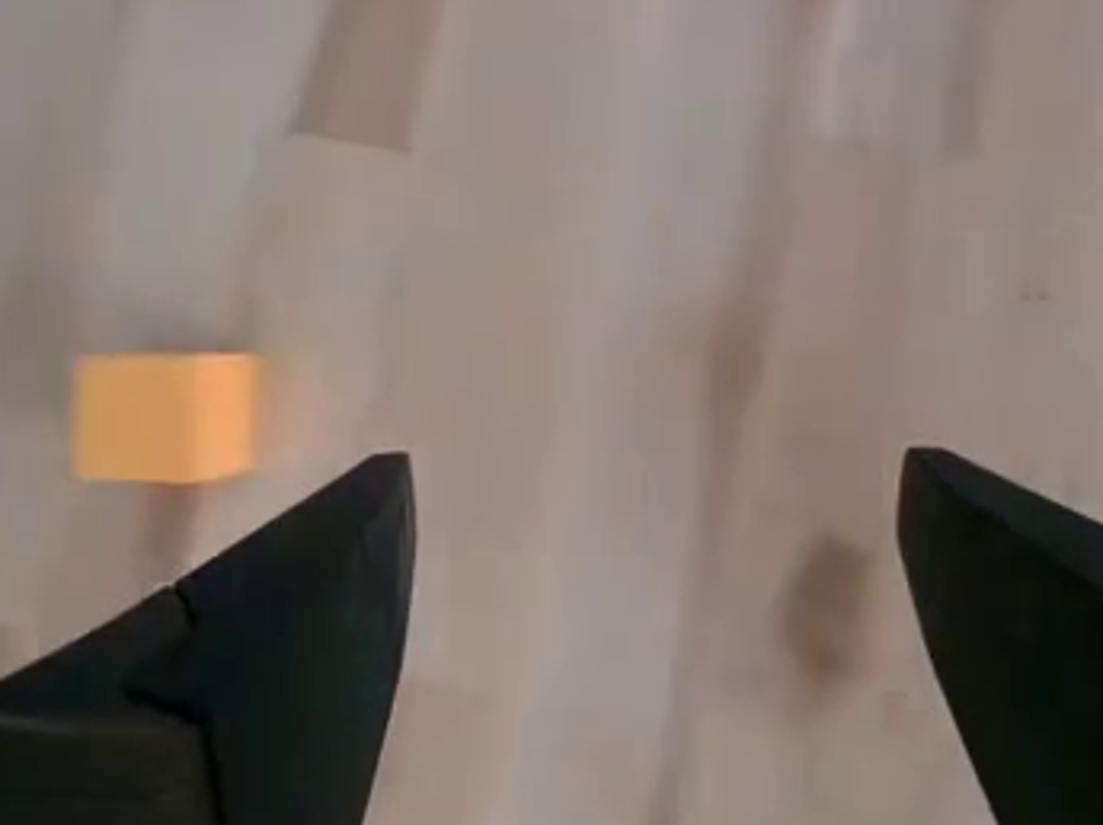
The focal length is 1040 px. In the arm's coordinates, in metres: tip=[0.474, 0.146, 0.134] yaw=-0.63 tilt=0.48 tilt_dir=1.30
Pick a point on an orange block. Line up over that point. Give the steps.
Orange block: at (161, 404)
Spot straight below the gripper: (723, 446)
Gap right in the image ≈ -0.124 m
Gap up in the image ≈ 0.009 m
Image right, in the arm's axes = (cos(yaw), sin(yaw)) = (cos(-0.63), sin(-0.63)) = (0.808, -0.589)
Image up, in the arm's axes = (-sin(yaw), cos(yaw)) = (0.589, 0.808)
Move = gap right × image right + gap up × image up = -0.124 × (0.808, -0.589) + 0.009 × (0.589, 0.808) = (-0.095, 0.080) m
Goal = tip + move = (0.474, 0.146) + (-0.095, 0.080) = (0.379, 0.226) m
Length of the move = √((-0.095)² + 0.080²) = 0.124 m
Lined up to begin with (within 0.02 m)? 0.124 ≥ 0.02, so no
